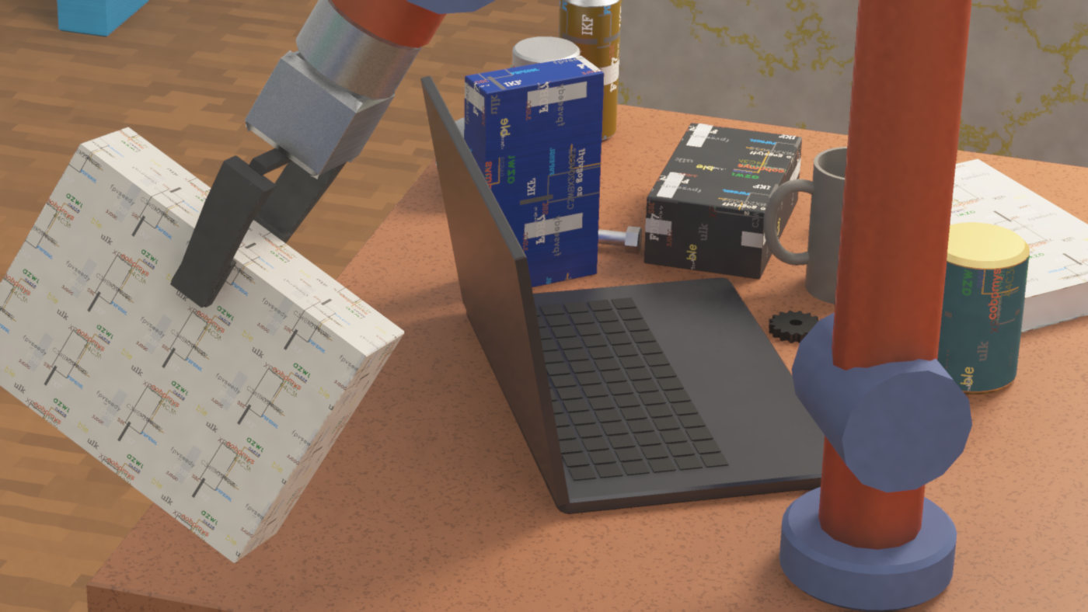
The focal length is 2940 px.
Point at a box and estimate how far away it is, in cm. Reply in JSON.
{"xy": [176, 364], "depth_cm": 171.7}
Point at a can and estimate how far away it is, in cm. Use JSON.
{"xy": [983, 306], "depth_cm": 213.3}
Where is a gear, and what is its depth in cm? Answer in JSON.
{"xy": [791, 325], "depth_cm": 224.6}
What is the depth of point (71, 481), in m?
3.515
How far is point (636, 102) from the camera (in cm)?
294.9
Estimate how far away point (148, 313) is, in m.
1.715
